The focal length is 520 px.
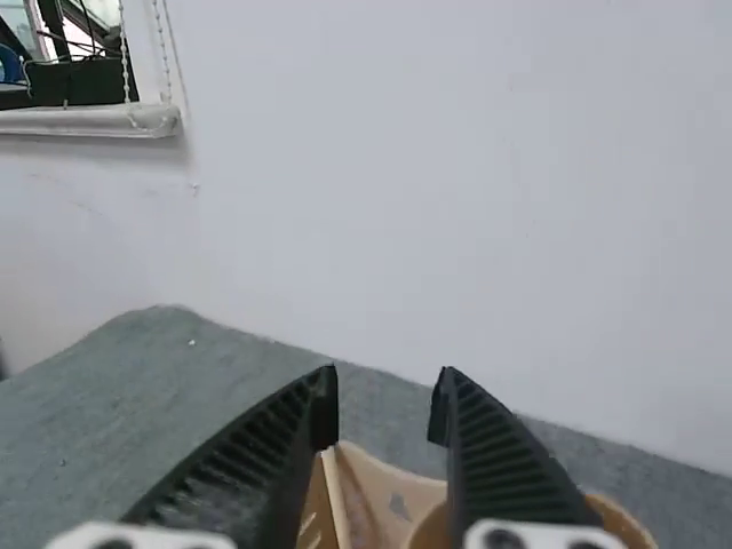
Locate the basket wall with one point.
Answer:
(356, 493)

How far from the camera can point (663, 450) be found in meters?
0.39

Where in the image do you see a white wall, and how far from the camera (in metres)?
(458,172), 0.390 metres

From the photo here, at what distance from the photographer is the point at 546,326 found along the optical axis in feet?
1.32

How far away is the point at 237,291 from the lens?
578mm

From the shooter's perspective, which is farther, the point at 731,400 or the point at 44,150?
the point at 44,150

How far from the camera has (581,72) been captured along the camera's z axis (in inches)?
12.70

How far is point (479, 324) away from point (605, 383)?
102mm

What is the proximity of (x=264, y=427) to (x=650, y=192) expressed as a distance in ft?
1.04

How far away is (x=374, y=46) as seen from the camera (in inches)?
15.06

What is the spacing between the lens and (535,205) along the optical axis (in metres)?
0.37

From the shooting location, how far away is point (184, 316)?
637mm

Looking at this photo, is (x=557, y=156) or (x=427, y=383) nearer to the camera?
(x=557, y=156)

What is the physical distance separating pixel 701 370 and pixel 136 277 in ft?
2.01

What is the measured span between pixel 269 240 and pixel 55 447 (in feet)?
0.88

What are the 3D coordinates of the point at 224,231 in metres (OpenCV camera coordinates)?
(-0.143, -0.040, 0.548)

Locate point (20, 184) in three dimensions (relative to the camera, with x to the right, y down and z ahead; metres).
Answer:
(-0.479, -0.119, 0.732)

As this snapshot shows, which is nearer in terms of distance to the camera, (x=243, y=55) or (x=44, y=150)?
(x=243, y=55)

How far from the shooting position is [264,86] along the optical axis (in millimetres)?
447
